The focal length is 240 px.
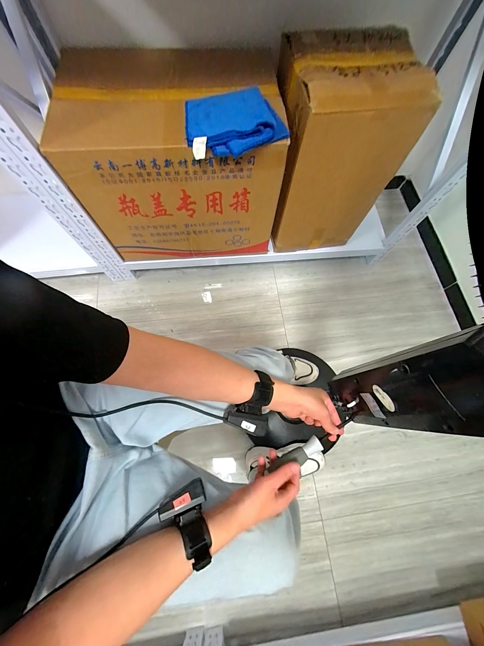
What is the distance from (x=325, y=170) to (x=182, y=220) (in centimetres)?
45.1

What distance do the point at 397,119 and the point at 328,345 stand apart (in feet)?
2.446

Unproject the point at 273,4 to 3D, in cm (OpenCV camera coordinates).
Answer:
(7.0, -71.5, 54.3)

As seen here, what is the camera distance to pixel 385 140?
60.7cm

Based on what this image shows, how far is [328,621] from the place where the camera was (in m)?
0.767

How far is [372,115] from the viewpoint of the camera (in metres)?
0.543

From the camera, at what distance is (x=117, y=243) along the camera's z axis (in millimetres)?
862

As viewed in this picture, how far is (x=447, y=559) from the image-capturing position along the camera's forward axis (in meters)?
0.849

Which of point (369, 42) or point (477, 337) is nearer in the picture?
point (477, 337)

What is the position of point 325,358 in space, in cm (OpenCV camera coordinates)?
(35.4, 15.2, 102.3)

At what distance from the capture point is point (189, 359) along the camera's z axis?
1.101ft

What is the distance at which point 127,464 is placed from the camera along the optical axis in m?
0.411

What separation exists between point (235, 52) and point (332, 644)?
1.666 metres

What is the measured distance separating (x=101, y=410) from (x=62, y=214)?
2.156 ft

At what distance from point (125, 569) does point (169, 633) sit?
76.6 centimetres

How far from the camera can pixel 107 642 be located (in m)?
0.255

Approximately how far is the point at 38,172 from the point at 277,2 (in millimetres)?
682

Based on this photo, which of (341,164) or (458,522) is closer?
(341,164)

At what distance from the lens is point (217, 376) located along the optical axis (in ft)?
1.136

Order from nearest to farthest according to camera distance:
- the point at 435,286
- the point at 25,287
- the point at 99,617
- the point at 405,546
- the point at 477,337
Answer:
the point at 477,337 < the point at 25,287 < the point at 99,617 < the point at 405,546 < the point at 435,286

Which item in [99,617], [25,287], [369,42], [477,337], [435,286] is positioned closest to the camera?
[477,337]

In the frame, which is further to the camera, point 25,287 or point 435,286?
point 435,286

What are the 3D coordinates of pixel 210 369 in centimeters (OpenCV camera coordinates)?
(-4.5, 6.7, 34.4)
